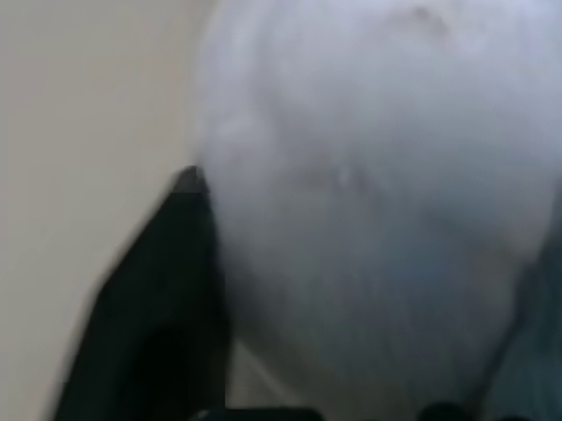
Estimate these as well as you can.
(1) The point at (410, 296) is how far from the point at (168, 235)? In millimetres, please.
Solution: 41
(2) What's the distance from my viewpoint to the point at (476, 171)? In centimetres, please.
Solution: 11.3
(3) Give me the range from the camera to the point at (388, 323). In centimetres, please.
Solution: 11.2
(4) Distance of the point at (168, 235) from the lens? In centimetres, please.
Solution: 10.0
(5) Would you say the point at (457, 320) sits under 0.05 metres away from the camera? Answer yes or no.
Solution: No.
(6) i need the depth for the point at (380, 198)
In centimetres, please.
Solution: 11.6
